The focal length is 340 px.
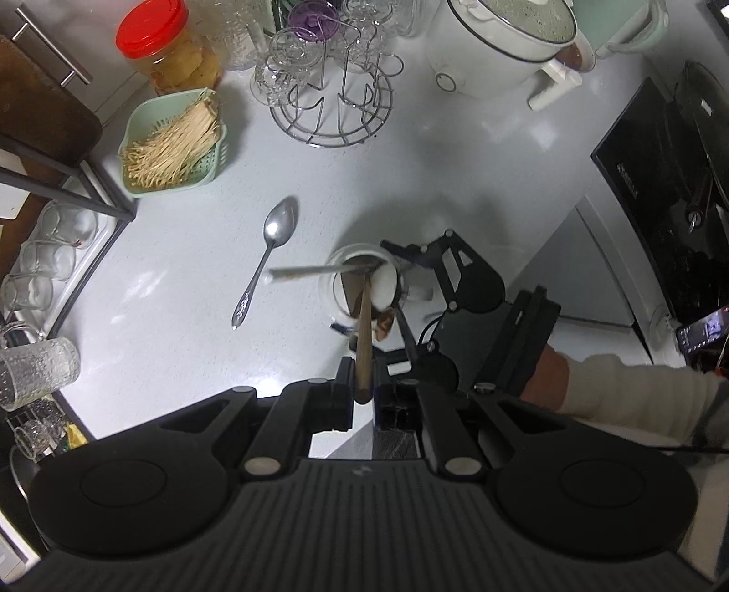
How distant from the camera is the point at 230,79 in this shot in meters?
0.400

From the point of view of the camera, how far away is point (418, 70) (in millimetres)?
435

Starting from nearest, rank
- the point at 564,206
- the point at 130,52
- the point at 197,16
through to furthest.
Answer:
the point at 130,52 < the point at 197,16 < the point at 564,206

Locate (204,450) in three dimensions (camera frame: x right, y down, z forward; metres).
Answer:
(-0.034, 0.035, 0.061)

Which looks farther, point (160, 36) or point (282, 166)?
point (282, 166)

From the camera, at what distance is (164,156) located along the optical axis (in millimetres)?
339

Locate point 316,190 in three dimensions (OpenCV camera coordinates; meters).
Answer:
(-0.060, -0.124, 0.422)

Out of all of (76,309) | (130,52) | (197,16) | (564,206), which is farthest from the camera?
(564,206)

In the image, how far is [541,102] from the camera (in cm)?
41.6

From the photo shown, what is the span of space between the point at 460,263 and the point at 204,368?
0.341m

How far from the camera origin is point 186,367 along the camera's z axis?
40.5 cm

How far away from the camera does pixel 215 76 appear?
38.4 cm

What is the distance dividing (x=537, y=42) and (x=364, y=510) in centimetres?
43.4

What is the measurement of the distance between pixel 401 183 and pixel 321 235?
4.96 inches

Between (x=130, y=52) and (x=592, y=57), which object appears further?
(x=592, y=57)

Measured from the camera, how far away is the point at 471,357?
26.5cm

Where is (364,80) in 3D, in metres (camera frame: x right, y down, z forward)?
(0.002, -0.293, 0.423)

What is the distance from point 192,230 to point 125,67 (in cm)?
27.3

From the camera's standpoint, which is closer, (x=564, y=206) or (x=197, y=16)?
(x=197, y=16)

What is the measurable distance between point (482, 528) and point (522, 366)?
183 mm

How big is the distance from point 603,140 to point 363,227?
486 millimetres

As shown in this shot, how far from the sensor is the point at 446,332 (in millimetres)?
283

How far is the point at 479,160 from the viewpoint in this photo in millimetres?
449
